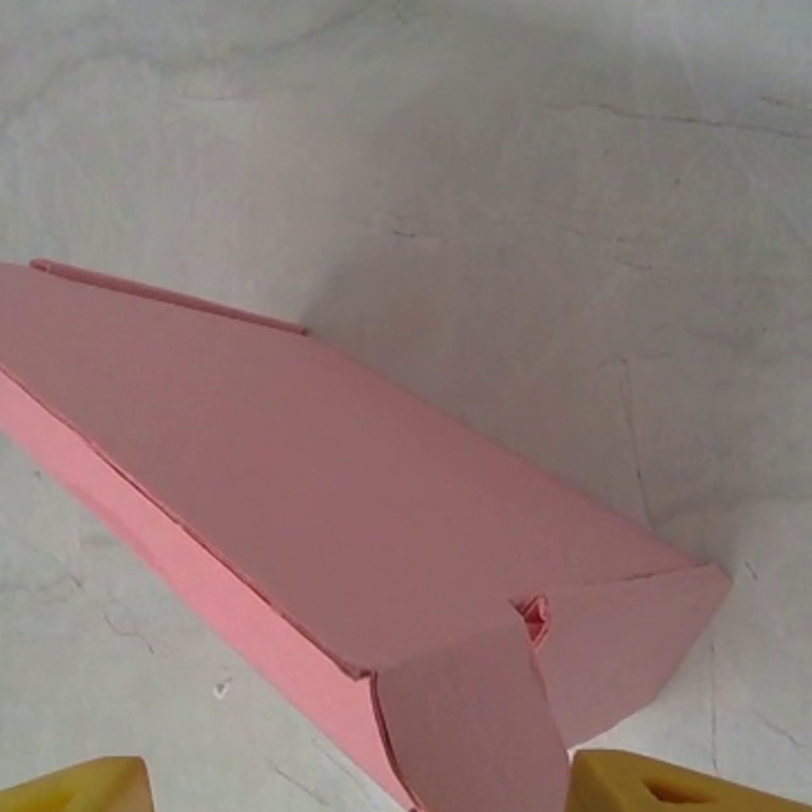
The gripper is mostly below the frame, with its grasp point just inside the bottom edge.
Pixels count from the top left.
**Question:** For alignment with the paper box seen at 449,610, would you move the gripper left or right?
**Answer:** Right.

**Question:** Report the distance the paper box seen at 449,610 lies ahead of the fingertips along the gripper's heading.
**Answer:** Around 3.1 cm.

